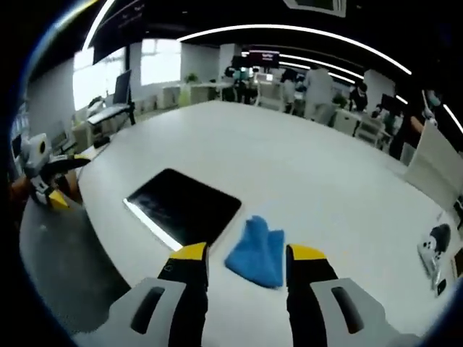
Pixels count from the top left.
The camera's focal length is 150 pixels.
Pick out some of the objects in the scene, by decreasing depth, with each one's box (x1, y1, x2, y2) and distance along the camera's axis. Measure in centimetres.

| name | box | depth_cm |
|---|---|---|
| office chair | [221, 86, 238, 102] | 409.5 |
| green plant | [184, 73, 199, 83] | 366.6 |
| computer monitor | [232, 56, 250, 69] | 341.7 |
| computer monitor | [247, 50, 279, 69] | 228.0 |
| office chair | [255, 82, 285, 112] | 199.1 |
| black tablet | [124, 168, 241, 250] | 27.2 |
| blue cloth | [225, 215, 284, 288] | 20.1 |

